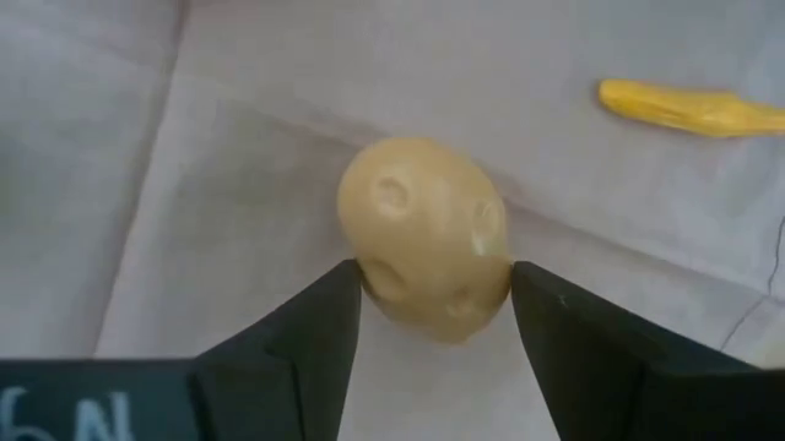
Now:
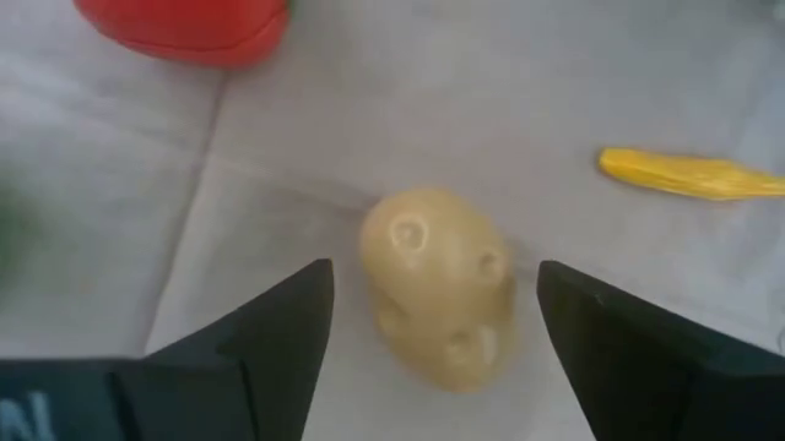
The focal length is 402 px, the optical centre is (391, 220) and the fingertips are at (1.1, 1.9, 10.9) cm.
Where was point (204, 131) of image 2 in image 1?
[167, 45]
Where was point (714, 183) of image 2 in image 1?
[717, 116]
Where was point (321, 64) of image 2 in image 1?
out of view
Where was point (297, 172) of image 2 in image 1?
[273, 97]
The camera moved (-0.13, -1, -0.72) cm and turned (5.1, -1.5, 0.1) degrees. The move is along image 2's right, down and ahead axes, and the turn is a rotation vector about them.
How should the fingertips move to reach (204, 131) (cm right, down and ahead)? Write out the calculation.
Same point in image 1: (167, 45)
Lens distortion: small
Without the rotation = (167, 45) rotated by (-5.1, 1.5, -0.1) degrees = (187, 89)
Disparity in y = 89 - 131 = -42 px
Pixels from centre = 89 - 220 = -131 px
Depth = (focal length * move down - pixels from centre * move ahead) / disparity = (402 * (-1) - (-131) * (-0.72)) / (-42) = (-402 - 94.32) / (-42) = -496.32 / (-42) = 11.8 cm
Right of the camera = (x - centre x) * depth / focal length = (204 - 391) * 11.8 / 402 = -5.5 cm
Down from the camera = (y - centre y) * depth / focal length = (131 - 220) * 11.8 / 402 = -2.6 cm
Offset = (right, down, depth) - fingertips = (-5.5, -2.6, 11.8) - (1.1, 1.9, 10.9) = (-6.6, -4.5, 0.9) cm
Would closing now pinch that exact spot? no
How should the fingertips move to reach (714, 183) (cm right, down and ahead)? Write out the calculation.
Same point in image 1: (717, 116)
Lens distortion: small
Without the rotation = (717, 116) rotated by (-5.1, 1.5, -0.1) degrees = (728, 151)
Disparity in y = 151 - 183 = -32 px
Pixels from centre = 151 - 220 = -69 px
Depth = (focal length * move down - pixels from centre * move ahead) / disparity = (402 * (-1) - (-69) * (-0.72)) / (-32) = (-402 - 49.68) / (-32) = -451.68 / (-32) = 14.1 cm
Right of the camera ≈ 11.5 cm
Down from the camera ≈ -1.3 cm
Offset = (right, down, depth) - fingertips = (11.5, -1.3, 14.1) - (1.1, 1.9, 10.9) = (10.4, -3.2, 3.2) cm
Would closing now pinch that exact spot? no
